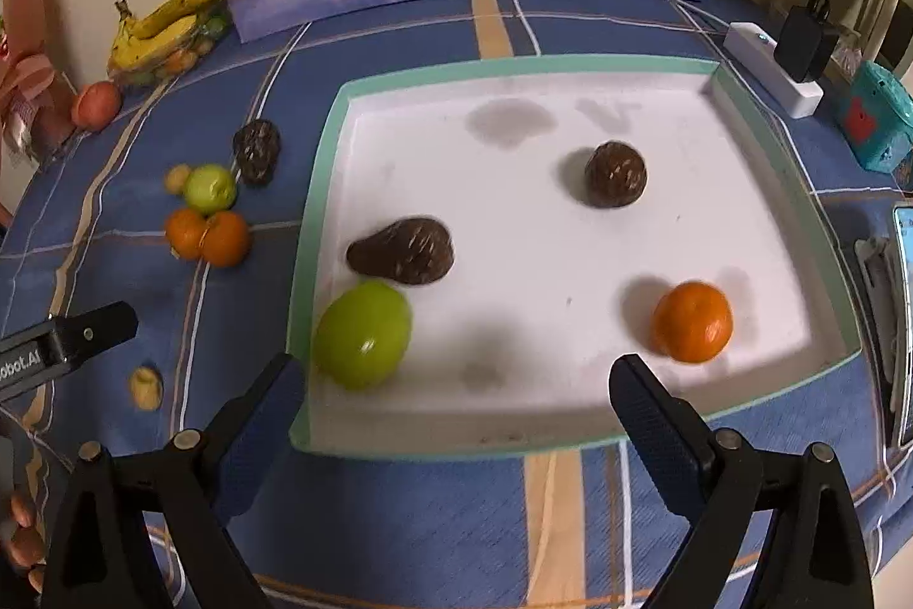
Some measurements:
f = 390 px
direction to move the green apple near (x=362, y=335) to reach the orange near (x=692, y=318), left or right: right
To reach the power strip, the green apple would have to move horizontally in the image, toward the right.
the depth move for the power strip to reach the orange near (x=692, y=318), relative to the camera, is closer
